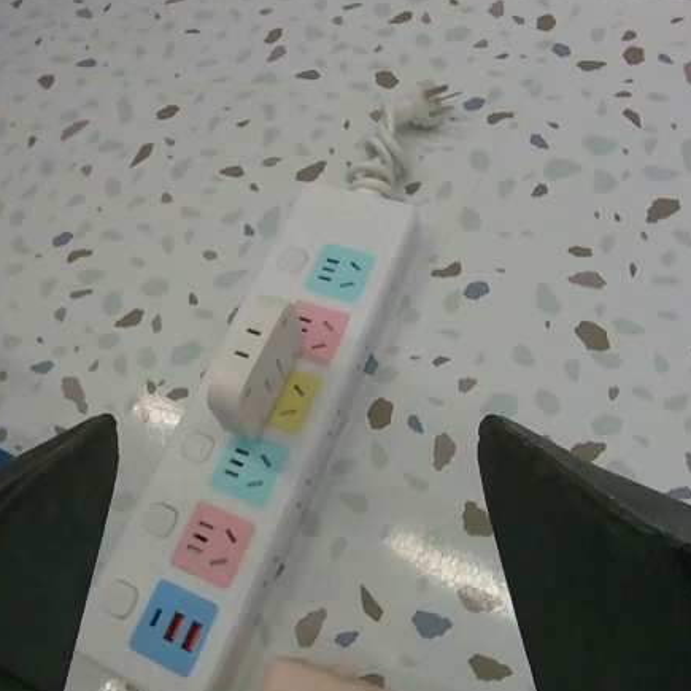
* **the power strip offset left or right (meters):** 0.058 to the left
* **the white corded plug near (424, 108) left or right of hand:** right
